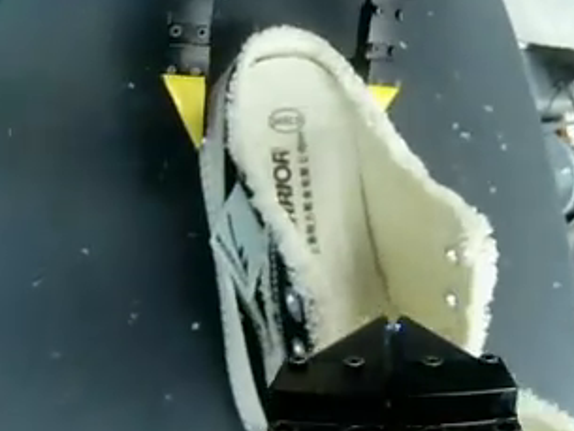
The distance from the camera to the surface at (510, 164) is 272 mm.
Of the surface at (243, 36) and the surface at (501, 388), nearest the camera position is the surface at (501, 388).
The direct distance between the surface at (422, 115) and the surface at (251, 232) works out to 157 mm.
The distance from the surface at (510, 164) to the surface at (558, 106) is 938 mm.
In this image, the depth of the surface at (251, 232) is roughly 157 mm.
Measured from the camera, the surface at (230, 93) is 162 mm away.
